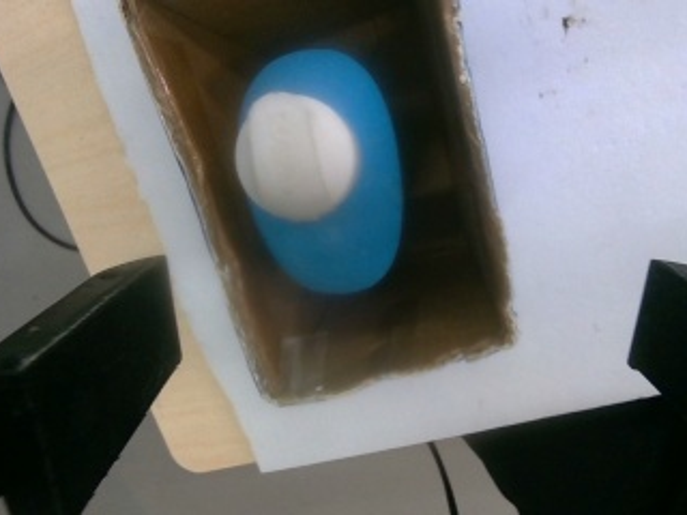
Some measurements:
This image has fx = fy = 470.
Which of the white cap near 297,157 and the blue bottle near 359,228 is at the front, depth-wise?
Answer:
the white cap
